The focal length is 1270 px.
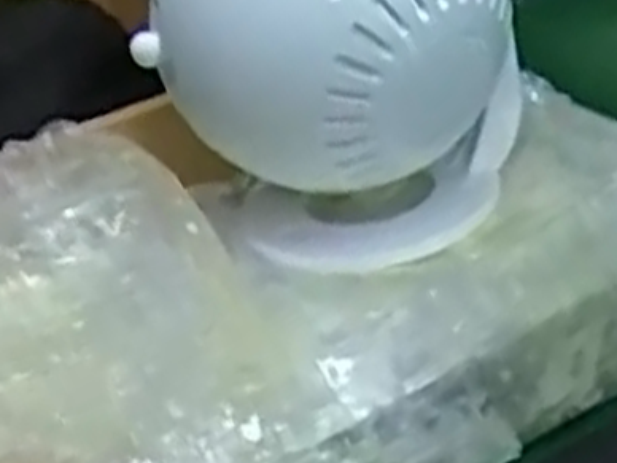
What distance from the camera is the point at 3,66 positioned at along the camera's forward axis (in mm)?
434

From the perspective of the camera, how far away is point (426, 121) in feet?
1.20

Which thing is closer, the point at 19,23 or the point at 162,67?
the point at 162,67

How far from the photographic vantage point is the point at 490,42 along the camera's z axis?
1.216ft

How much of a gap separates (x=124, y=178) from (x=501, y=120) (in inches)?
5.01

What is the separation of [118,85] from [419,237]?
0.11m

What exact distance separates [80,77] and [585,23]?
130.3cm

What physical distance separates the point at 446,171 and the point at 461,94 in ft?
0.18

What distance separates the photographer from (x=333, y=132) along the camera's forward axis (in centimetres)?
35.4

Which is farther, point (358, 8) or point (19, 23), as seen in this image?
point (19, 23)

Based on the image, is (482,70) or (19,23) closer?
(482,70)

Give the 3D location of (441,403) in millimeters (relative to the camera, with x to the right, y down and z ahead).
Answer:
(36, 46, 340)

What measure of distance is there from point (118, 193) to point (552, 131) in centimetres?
14.5

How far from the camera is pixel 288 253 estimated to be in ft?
1.32

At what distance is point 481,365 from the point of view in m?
0.35

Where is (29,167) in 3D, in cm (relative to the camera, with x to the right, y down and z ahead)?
(-8.5, -2.0, 39.6)

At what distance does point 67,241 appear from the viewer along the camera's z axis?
386 mm

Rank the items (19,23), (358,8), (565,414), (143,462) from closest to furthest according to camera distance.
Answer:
(143,462)
(358,8)
(565,414)
(19,23)

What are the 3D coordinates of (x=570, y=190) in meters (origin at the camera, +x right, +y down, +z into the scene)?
(0.080, -0.013, 0.383)

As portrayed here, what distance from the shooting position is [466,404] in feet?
1.12

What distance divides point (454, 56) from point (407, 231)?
0.07 metres

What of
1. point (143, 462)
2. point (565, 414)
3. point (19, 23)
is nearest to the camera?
point (143, 462)

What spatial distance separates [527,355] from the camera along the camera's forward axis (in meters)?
0.36
